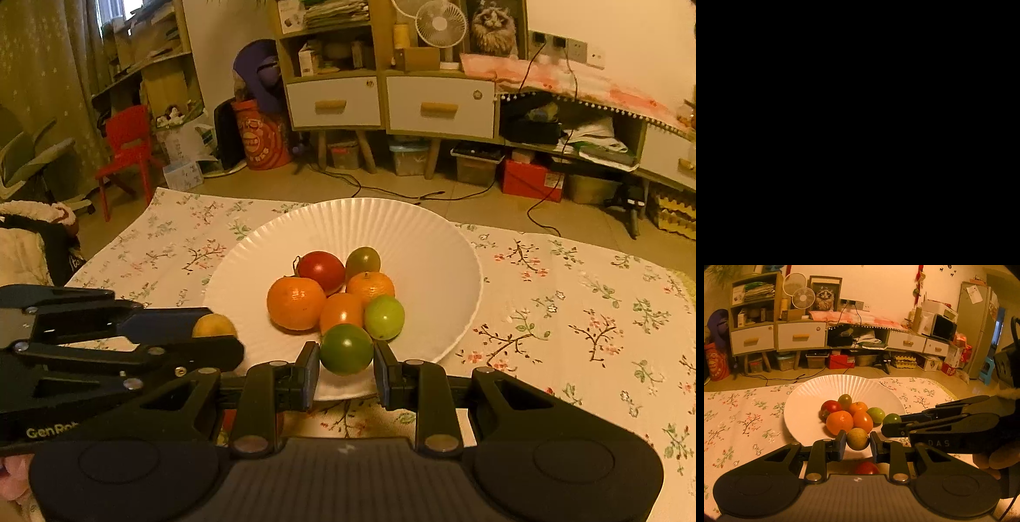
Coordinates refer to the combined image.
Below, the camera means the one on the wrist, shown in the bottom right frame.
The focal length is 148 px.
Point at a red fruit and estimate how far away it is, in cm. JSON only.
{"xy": [867, 468], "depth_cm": 17.2}
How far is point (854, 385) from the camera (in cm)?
32.7
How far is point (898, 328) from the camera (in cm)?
118.5
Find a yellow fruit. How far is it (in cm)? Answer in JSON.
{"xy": [858, 439], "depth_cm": 14.2}
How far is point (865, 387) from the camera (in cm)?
32.5
